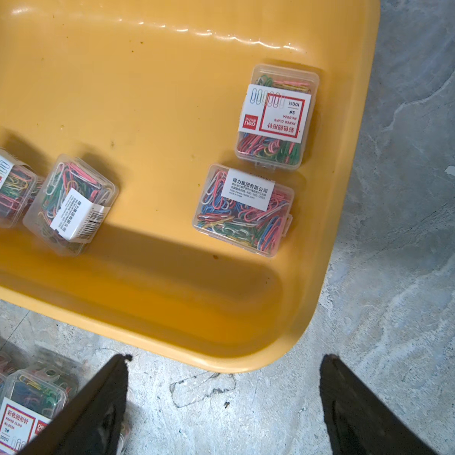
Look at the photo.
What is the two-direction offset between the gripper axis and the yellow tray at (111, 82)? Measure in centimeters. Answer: 10.4 centimeters to the left and 9.2 centimeters up
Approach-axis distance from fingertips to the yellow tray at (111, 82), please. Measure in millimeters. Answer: About 207 millimeters
